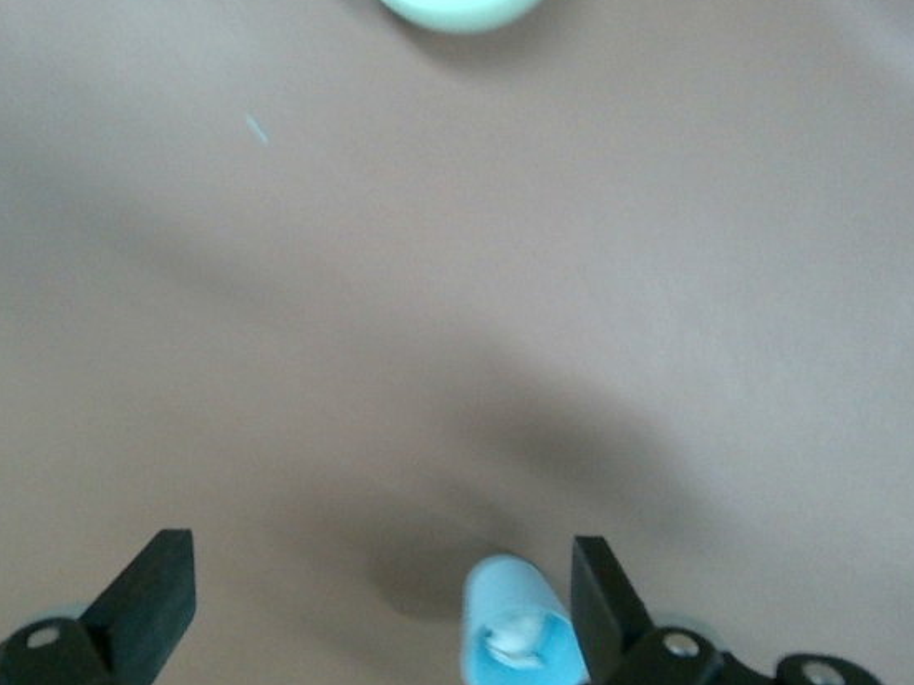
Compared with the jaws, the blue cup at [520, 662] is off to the right.
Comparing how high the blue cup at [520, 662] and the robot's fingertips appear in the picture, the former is lower.
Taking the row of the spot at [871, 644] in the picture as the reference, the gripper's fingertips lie above it.
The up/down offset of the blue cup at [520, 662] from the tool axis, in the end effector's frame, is 18 cm down.
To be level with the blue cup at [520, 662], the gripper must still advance 24 cm.
